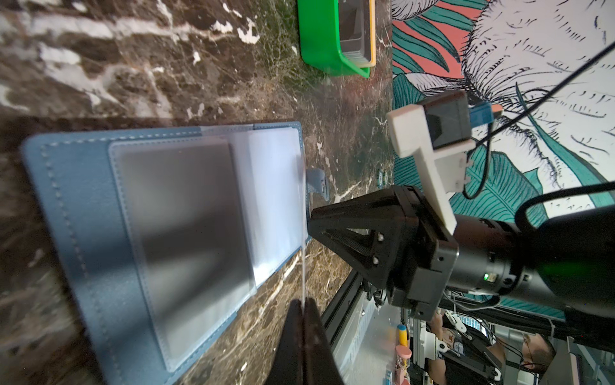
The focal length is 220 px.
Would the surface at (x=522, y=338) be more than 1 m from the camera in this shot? No.
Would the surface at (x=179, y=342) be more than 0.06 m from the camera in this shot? Yes.
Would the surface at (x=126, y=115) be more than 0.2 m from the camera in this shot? No.
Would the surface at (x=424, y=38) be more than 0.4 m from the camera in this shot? Yes.
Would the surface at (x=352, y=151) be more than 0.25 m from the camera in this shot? Yes.
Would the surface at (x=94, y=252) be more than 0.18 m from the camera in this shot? No.
